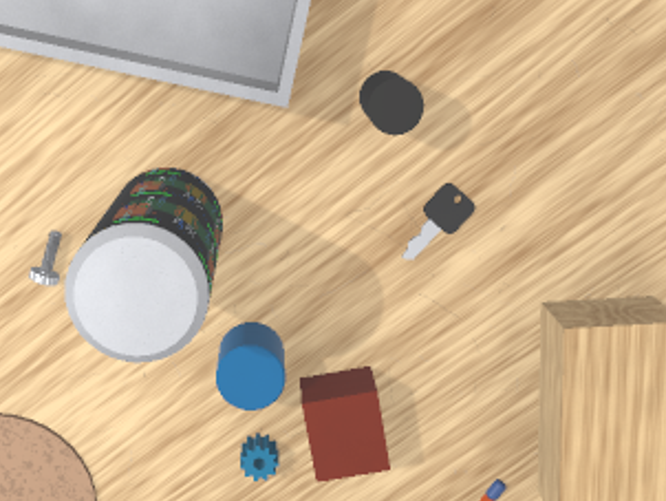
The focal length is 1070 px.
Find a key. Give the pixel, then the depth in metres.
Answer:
[439, 217], 0.517 metres

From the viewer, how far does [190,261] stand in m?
0.382

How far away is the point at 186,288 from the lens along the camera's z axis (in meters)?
0.383

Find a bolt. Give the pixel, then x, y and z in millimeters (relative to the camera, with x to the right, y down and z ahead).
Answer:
(47,263), at (-137, 6, 504)

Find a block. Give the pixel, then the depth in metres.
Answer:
(345, 424), 0.505 metres

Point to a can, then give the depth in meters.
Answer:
[146, 268], 0.380 meters

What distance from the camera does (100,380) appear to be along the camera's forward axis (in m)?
0.529

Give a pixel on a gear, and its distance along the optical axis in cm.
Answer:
(259, 457), 52.6 cm

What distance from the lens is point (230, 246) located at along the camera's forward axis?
1.697 feet

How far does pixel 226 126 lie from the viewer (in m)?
0.504

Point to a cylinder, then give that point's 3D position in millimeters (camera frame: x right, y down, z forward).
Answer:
[250, 367], at (-39, 54, 493)
